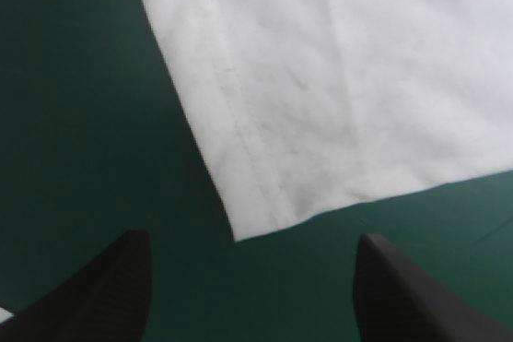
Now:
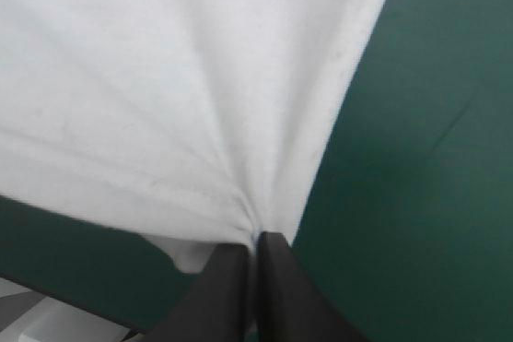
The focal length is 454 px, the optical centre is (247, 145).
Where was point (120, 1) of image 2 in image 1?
[155, 1]
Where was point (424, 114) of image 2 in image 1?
[473, 209]
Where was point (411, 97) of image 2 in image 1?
[466, 189]
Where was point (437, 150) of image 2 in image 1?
[474, 247]
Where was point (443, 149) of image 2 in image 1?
[480, 247]
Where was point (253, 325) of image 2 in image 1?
on the gripper
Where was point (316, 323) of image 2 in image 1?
on the gripper
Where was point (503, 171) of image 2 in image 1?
out of view
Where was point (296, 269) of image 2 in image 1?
on the gripper
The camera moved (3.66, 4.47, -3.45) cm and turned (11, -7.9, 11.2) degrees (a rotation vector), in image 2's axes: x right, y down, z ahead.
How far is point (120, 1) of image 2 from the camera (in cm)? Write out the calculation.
Match in image 1: (155, 1)
Lens distortion: small
Corrected for the turn = (155, 1) rotated by (-11, 7.9, -11.2) degrees = (204, 107)
Parallax in y = 107 - 1 = 106 px
Pixels from centre = 107 - 145 = -38 px
Depth = (focal length × move down - pixels from centre × move ahead) / parallax = (454 × 4.47 - (-38) × (-3.45)) / 106 = (2029.38 - 131.1) / 106 = 1898.28 / 106 = 17.9 cm
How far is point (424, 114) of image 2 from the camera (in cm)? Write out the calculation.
Match in image 1: (473, 209)
Lens distortion: small
Corrected for the turn = (473, 209) rotated by (-11, 7.9, -11.2) degrees = (587, 252)
Parallax in x = 587 - 424 = 163 px
Pixels from centre = 587 - 247 = 340 px
Depth = (focal length × move right - pixels from centre × move ahead) / parallax = (454 × 3.66 - 340 × (-3.45)) / 163 = (1661.64 - (-1173)) / 163 = 2834.64 / 163 = 17.4 cm
